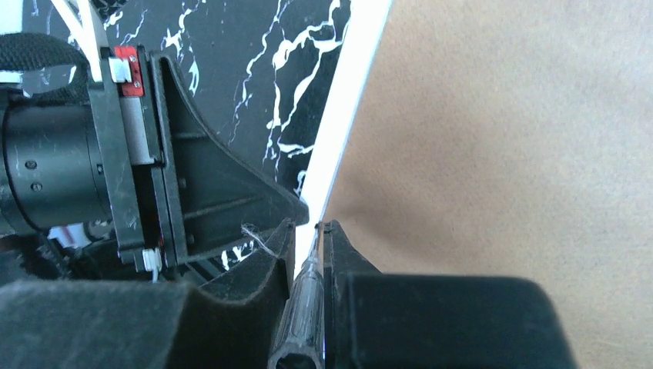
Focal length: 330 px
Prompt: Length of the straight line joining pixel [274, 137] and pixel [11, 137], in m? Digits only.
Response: 0.145

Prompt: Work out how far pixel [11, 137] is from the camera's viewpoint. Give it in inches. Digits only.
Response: 5.1

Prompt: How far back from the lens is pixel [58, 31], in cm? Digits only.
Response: 35.3

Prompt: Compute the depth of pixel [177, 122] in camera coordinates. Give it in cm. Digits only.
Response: 15.5

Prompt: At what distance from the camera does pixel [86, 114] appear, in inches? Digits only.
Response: 5.6

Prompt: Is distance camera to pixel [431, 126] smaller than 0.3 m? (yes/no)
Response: Yes.

